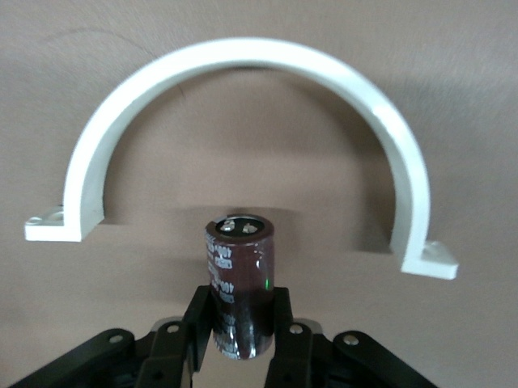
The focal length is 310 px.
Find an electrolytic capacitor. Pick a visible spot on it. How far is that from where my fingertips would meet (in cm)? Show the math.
Where the fingertips would meet: pixel (241, 315), depth ~ 16.4 cm
Electrolytic capacitor: pixel (239, 283), depth ~ 13.0 cm
Forward = object depth - fingertip depth = 13.0 - 16.4 = -3.4 cm
Right of the fingertips ~ 0.1 cm
Down from the fingertips ~ -2.7 cm
Distance = sqrt(forward**2 + right**2 + down**2) = sqrt((-3.4)**2 + 0.1**2 + (-2.7)**2) = 4.3 cm
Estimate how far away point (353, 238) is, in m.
0.166
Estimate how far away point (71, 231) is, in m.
0.136
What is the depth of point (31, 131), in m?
0.146
